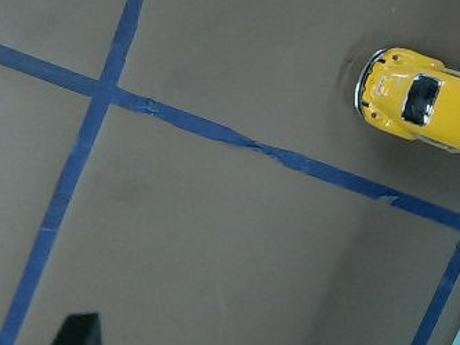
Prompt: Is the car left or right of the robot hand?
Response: Right.

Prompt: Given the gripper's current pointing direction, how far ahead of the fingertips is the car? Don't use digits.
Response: Nineteen centimetres.

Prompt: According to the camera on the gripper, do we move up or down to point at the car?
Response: Up.

